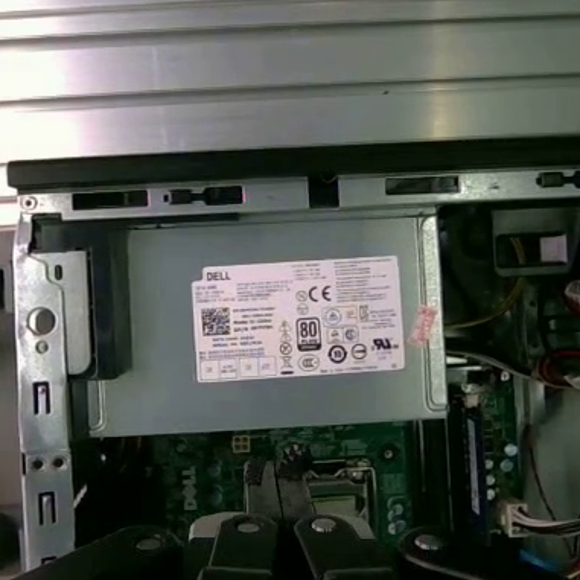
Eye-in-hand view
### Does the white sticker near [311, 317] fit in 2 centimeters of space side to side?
No

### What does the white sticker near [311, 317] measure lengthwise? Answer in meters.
That's around 0.08 meters.

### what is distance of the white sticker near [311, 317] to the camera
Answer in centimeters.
Maybe 22 centimeters.

